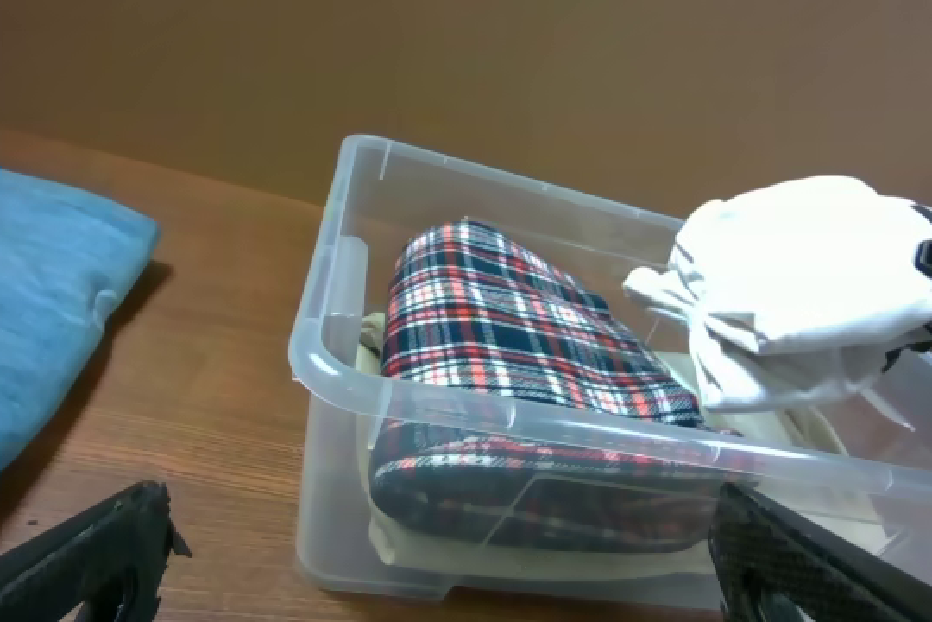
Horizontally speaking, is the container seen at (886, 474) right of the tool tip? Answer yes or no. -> Yes
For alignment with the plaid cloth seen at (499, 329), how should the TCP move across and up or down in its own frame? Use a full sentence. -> The sideways and vertical offset from the gripper's axis to the plaid cloth seen at (499, 329) is 0.029 m to the right and 0.066 m down.
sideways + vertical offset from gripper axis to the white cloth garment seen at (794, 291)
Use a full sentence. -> The in-plane displacement from the gripper axis to the white cloth garment seen at (794, 291) amounts to 0.163 m to the right and 0.033 m down.
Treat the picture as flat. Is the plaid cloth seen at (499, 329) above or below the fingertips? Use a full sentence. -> In the picture, the plaid cloth seen at (499, 329) is above the fingertips.
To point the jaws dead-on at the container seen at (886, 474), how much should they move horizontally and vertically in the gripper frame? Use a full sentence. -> To center the container seen at (886, 474) on the tool axis, the gripper moves 0.170 m to the right and 0.078 m down.
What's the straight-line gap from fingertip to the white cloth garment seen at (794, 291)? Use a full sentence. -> The white cloth garment seen at (794, 291) lies roughly 0.236 m from the fingertips.
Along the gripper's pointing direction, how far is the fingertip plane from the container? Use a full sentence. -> Along the gripper's pointing direction, the container lies ahead of the fingertips by 0.094 m.
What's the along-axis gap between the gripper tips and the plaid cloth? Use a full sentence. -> The forward offset of the plaid cloth from the gripper's fingertips along the tool axis is 0.192 m.
